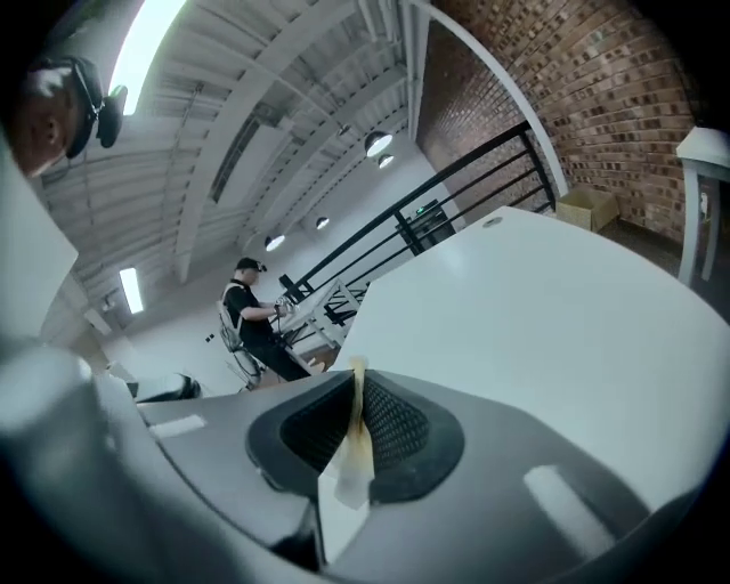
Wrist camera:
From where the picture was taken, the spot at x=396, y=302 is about 44 centimetres away.
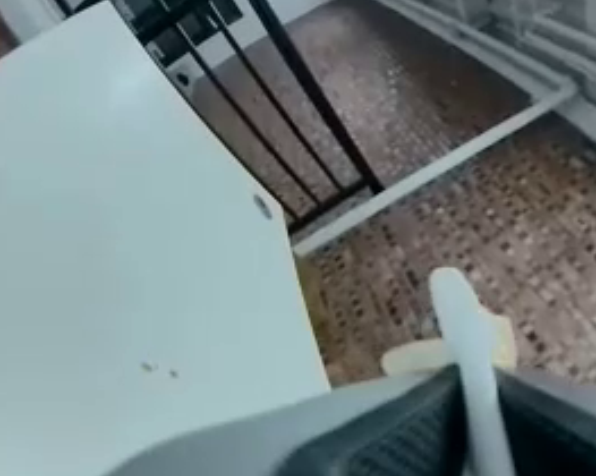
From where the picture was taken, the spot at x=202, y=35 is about 522 centimetres away.
